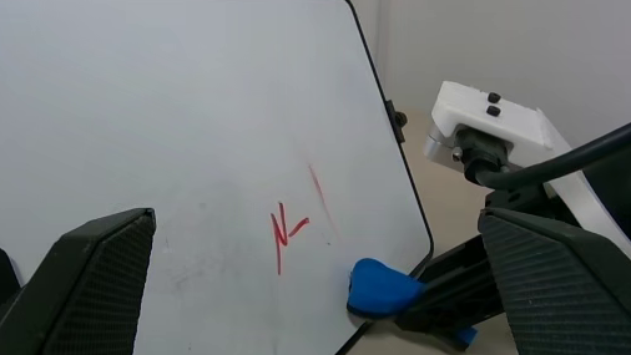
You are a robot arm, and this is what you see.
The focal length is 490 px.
### Determine the physical width of the blue eraser at column 383, row 292. (Unit: inches) Return JSON.
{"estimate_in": 1.3}

### What distance is there between the whiteboard at column 225, row 111 and the blue eraser at column 383, row 292 in inches? Return JSON.
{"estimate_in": 5.0}

